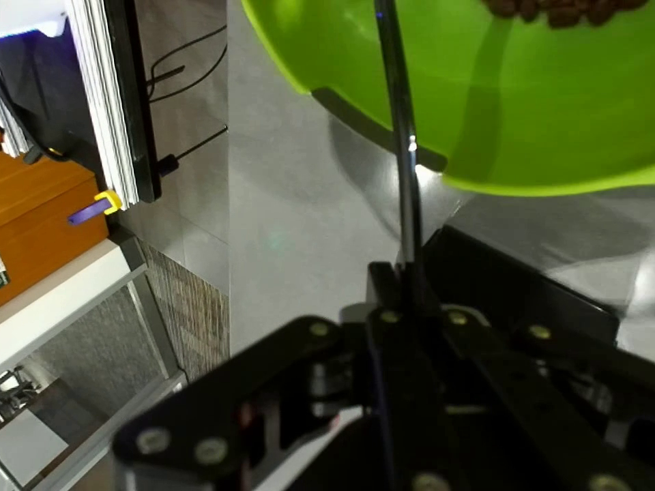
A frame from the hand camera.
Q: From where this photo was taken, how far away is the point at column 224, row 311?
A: Roughly 2.414 meters from the viewpoint.
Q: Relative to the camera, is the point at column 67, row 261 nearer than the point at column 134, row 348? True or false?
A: true
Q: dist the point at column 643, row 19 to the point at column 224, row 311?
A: About 2.347 meters apart.
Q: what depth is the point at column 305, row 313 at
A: The camera is 0.435 meters from the point at column 305, row 313.
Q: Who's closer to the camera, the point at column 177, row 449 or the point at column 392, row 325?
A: The point at column 177, row 449.
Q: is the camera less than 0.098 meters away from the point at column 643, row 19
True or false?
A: false
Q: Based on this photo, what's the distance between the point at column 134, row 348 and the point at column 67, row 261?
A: The distance is about 1.091 meters.
